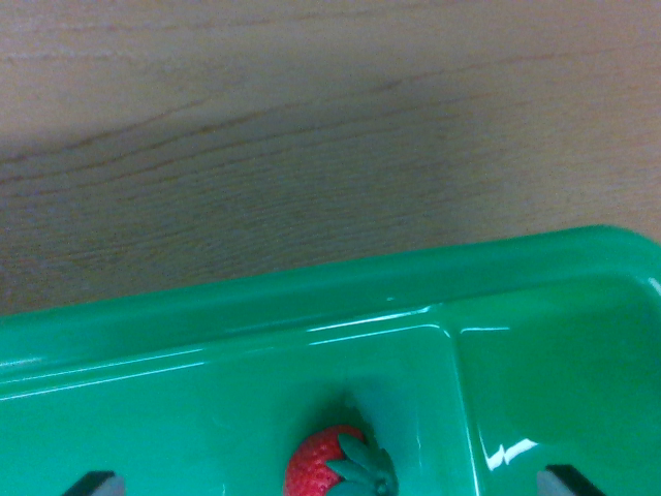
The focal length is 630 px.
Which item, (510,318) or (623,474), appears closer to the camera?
(623,474)

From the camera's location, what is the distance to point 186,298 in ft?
0.478

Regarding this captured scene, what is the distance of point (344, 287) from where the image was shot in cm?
14.8

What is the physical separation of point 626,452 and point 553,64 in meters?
0.179

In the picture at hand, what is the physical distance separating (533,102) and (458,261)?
0.163 metres

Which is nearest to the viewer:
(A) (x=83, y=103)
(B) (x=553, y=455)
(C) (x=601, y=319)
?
(C) (x=601, y=319)

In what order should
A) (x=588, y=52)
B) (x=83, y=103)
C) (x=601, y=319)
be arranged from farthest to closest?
(x=588, y=52) → (x=83, y=103) → (x=601, y=319)

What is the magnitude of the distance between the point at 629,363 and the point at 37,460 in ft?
0.741

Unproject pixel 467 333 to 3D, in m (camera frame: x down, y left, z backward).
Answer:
(0.033, -0.056, -0.267)

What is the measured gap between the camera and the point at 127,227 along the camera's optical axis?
26.9 cm

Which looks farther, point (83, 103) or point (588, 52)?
point (588, 52)

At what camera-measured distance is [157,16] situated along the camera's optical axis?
270mm

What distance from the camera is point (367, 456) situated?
0.241m

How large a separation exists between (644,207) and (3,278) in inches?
11.11

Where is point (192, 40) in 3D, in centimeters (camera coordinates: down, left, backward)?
(-9.2, 6.1, -27.2)

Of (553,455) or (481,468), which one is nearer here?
(553,455)

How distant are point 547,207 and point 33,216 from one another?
0.732 feet

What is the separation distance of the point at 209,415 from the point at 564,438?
14.1cm

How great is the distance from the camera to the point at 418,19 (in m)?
0.281

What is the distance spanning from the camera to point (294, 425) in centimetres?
27.1

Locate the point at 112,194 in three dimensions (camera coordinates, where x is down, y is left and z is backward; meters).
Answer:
(-0.025, 0.094, -0.268)

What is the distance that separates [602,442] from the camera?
18.8 centimetres

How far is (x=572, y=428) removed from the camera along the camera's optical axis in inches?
7.94
